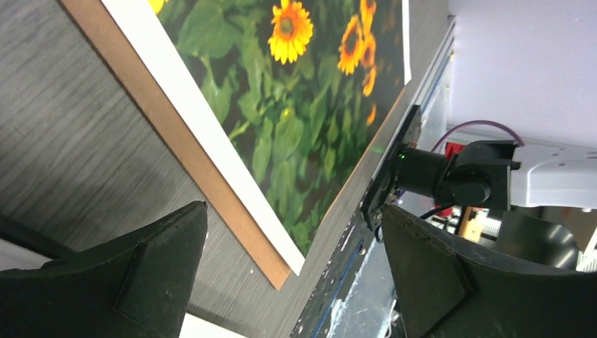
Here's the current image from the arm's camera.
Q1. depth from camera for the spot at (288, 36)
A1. Its depth is about 7.6 inches.

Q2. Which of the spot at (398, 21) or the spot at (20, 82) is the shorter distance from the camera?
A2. The spot at (20, 82) is in front.

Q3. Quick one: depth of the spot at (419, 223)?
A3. Looks like 4.3 inches.

